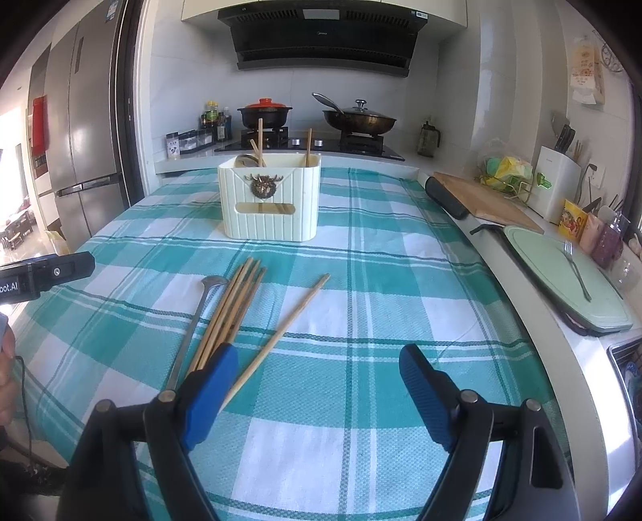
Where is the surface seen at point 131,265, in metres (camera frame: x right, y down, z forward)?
(-0.316, -0.021, 0.332)

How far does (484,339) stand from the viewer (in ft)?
0.81

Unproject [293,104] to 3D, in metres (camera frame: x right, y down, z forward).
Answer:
(-0.128, -0.947, 1.107)

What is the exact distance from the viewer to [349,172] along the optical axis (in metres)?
0.77

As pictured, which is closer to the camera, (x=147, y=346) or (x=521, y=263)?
(x=147, y=346)

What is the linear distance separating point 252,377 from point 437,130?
1.31m

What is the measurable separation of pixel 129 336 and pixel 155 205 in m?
0.47

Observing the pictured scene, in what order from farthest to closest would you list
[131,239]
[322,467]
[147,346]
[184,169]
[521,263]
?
1. [184,169]
2. [131,239]
3. [521,263]
4. [147,346]
5. [322,467]

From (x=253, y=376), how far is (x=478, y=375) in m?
0.23

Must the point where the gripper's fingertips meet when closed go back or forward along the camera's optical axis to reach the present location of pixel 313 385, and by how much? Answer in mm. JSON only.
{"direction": "forward", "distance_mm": 79}

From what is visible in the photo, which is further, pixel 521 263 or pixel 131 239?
pixel 131 239

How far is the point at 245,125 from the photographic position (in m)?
0.93

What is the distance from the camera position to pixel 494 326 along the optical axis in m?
0.27

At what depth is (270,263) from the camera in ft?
1.16

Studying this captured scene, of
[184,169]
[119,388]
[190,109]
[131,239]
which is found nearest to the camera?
[119,388]

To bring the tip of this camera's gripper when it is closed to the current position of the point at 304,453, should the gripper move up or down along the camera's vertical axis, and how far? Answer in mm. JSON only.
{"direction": "down", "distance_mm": 99}

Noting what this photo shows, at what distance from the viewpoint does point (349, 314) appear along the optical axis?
0.926ft

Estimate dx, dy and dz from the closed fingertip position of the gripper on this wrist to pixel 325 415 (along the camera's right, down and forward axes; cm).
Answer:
(0.6, 8.0, 5.5)

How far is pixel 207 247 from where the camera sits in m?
0.38

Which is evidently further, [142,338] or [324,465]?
[142,338]

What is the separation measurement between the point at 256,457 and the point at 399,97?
149.6cm

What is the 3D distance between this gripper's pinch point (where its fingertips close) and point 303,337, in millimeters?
127

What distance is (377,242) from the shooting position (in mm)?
416

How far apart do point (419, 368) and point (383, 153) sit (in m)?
1.00

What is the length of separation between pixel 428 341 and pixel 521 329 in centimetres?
16.1

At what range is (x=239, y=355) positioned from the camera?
0.746 ft

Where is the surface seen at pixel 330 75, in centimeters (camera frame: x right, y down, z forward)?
(6.8, -107.6, 98.6)
